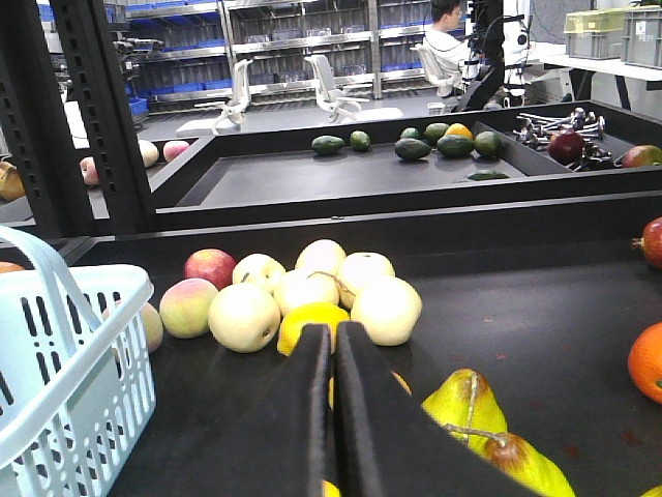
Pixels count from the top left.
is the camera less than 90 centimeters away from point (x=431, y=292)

Yes

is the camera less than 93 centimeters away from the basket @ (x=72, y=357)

Yes

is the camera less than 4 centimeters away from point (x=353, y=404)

No

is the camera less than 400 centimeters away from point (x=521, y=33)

Yes

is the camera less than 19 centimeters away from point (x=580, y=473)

No

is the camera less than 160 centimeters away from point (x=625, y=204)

Yes

